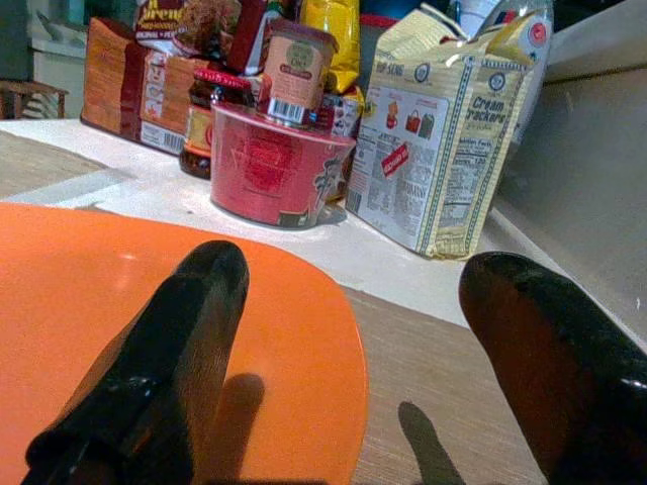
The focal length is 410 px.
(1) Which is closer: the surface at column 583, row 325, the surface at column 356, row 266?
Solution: the surface at column 583, row 325
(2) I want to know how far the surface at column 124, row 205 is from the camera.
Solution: about 30.9 centimeters
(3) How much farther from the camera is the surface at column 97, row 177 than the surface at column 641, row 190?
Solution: about 7.0 centimeters
